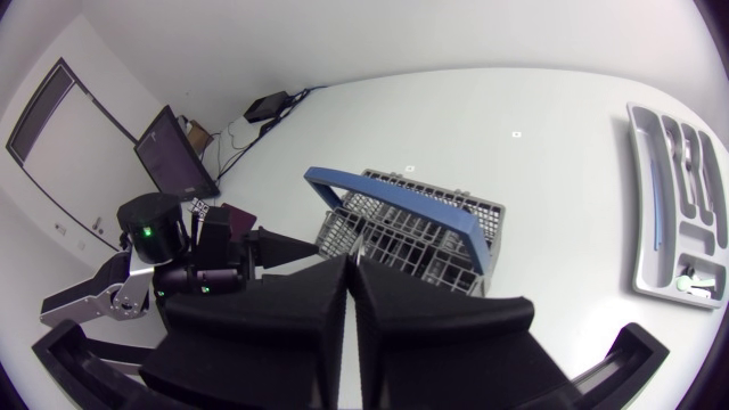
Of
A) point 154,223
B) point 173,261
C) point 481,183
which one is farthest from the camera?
point 481,183

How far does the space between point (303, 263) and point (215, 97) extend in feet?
4.600

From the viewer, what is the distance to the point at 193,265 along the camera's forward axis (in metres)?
0.227

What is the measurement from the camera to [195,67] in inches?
46.85

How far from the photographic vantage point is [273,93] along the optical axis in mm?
1067

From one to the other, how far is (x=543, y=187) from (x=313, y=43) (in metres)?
0.814

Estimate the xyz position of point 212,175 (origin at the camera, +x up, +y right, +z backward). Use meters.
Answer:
(0.071, -0.628, -1.028)

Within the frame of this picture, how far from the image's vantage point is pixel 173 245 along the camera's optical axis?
0.215 metres

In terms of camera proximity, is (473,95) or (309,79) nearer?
(473,95)

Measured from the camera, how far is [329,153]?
67.9 centimetres

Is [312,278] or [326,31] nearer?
[312,278]

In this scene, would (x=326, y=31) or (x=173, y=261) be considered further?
(x=326, y=31)

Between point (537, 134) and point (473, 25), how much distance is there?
33.5 centimetres

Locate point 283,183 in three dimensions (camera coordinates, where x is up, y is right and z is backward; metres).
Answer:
(0.022, -0.197, -0.701)

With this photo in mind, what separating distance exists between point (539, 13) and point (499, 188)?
17.97 inches

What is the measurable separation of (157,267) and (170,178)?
96.2cm

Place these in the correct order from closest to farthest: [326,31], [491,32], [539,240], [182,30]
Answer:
1. [539,240]
2. [491,32]
3. [326,31]
4. [182,30]

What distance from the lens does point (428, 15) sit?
1.791 feet

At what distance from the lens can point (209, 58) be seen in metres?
1.070

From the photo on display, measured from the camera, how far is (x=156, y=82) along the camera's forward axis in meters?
1.545

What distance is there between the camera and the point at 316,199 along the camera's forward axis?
595 millimetres

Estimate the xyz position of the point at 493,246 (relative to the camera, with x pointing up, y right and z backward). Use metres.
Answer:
(-0.057, 0.146, -0.239)

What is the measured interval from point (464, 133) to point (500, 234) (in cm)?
30.2
